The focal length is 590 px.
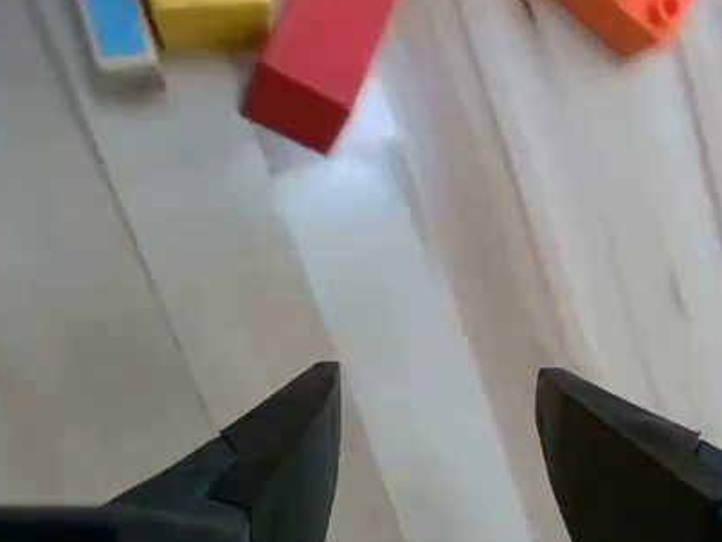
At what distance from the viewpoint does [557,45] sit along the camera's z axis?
0.662 ft

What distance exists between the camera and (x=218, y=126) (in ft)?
0.585

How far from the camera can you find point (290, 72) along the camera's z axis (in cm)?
15.4

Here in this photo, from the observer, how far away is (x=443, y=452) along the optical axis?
19.7 centimetres

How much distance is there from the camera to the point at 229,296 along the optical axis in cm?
18.0

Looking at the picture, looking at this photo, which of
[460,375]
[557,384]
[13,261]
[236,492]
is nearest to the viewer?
[236,492]

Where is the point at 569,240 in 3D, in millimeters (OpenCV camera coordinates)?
(74, -11, 205)

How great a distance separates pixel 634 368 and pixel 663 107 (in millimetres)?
97

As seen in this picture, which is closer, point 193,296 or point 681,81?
point 193,296

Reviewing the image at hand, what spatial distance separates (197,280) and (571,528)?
0.127 m

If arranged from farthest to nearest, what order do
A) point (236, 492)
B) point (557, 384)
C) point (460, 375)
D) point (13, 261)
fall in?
point (460, 375)
point (13, 261)
point (557, 384)
point (236, 492)

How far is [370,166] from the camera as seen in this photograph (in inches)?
7.43

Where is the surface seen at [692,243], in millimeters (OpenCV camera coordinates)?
(126, -10, 216)

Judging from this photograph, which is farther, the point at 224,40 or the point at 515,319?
the point at 515,319

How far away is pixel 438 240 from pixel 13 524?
0.551ft

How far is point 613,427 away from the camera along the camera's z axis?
77 millimetres

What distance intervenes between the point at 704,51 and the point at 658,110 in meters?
0.031

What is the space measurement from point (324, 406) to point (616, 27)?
0.174 m

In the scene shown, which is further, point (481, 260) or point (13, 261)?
point (481, 260)

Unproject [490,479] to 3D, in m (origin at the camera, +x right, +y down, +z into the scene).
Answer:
(0.046, 0.073, 0.201)

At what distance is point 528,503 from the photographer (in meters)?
0.205

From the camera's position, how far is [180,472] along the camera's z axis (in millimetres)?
65

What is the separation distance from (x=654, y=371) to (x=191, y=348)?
0.545 feet
